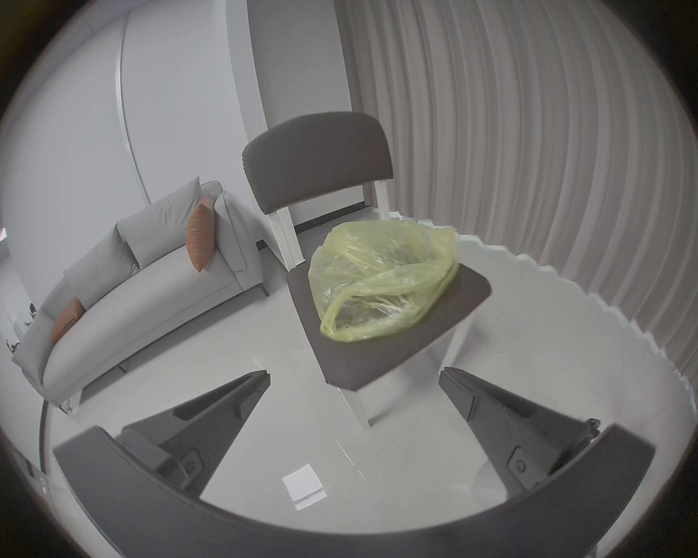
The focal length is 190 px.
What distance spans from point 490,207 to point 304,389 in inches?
61.19

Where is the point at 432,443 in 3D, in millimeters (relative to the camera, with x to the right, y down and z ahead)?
(260, 506, 438)

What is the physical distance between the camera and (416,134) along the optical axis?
121.6 centimetres

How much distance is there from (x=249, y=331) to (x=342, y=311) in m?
0.849

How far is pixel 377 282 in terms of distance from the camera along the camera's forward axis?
0.285m

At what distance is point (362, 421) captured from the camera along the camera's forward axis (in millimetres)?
465

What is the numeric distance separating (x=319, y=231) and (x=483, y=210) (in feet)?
4.787

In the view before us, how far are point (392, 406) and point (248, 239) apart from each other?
3.366ft

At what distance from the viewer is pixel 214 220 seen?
2.620 feet

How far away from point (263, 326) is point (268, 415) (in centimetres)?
48.0

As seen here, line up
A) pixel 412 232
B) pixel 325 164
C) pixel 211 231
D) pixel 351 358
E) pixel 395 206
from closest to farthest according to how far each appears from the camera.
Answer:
1. pixel 351 358
2. pixel 412 232
3. pixel 325 164
4. pixel 211 231
5. pixel 395 206

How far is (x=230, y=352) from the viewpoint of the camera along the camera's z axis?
0.827m

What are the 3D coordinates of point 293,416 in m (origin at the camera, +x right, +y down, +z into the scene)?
(-0.197, 0.490, 0.570)

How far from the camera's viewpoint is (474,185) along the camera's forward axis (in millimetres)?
1102

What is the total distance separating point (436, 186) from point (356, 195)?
99.4 centimetres

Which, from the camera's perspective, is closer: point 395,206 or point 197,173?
point 197,173

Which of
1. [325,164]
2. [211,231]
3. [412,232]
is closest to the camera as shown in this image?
[412,232]

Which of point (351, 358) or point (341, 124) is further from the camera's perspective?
point (341, 124)

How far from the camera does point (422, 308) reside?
0.977 ft

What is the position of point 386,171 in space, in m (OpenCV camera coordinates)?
(0.113, -0.322, 0.503)

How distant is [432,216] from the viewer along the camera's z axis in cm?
156.1

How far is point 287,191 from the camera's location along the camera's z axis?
16.63 inches

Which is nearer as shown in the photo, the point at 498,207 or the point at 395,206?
the point at 498,207
